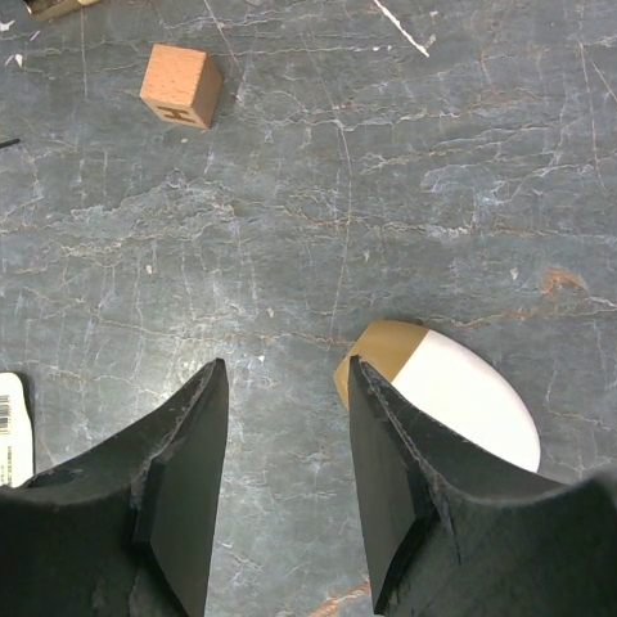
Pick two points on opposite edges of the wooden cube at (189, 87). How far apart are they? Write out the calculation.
Physical size ≈ 3.9 cm
Endpoints: (144, 78), (218, 93)
Size in pixels = √((218 − 144)² + (93 − 78)²) = 76 px
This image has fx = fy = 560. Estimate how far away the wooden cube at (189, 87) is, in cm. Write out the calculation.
Depth = focal length × physical size ÷ size in pixels = 560 × 3.9 ÷ 76 = 28.7 cm
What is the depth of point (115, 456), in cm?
8.3
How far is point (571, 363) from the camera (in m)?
0.264
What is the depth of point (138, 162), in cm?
31.4
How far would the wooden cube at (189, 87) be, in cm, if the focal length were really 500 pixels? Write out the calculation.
Depth = focal length × physical size ÷ size in pixels = 500 × 3.9 ÷ 76 = 25.7 cm
